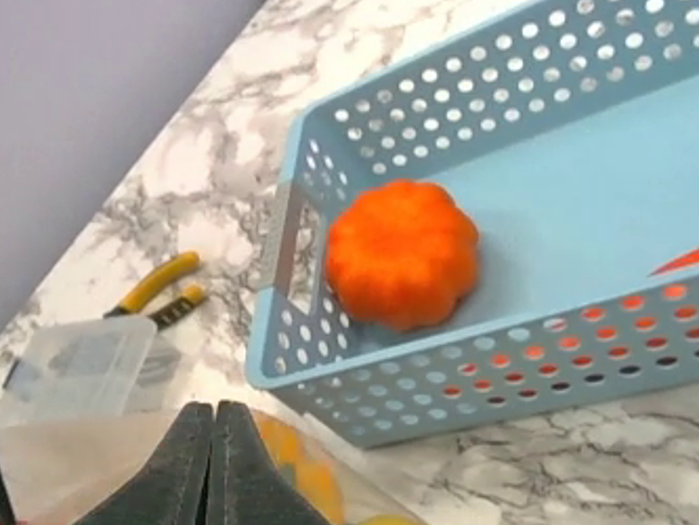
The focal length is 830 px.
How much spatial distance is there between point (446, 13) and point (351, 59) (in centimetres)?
8.5

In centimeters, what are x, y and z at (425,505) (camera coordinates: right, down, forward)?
(3.6, 11.7, 39.9)

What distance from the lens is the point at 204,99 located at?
0.81 metres

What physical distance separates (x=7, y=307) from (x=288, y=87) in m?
0.36

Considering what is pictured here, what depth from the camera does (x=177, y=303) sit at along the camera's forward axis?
23.72 inches

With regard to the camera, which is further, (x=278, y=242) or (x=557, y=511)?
(x=278, y=242)

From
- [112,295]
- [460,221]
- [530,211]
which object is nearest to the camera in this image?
[460,221]

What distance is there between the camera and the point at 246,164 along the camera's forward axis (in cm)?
69.1

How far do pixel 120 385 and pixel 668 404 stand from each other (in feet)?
1.09

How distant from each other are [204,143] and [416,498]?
45.0 centimetres

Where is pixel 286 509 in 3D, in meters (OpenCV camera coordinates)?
(-0.007, 0.028, 0.092)

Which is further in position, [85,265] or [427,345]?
[85,265]

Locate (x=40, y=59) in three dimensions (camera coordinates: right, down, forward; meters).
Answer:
(-0.302, -0.199, 0.787)

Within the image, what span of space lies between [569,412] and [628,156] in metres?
0.15

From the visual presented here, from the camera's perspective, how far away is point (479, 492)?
0.39 m

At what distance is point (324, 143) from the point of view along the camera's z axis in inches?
20.52

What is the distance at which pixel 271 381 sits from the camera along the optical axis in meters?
0.38

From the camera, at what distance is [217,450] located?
114 millimetres

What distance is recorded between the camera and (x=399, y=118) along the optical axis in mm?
516

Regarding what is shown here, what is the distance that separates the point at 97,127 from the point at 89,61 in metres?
0.07

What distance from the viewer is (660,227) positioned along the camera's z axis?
42.6 cm

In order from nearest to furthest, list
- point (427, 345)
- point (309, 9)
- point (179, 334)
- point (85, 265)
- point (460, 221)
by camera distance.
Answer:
point (427, 345) → point (460, 221) → point (179, 334) → point (85, 265) → point (309, 9)
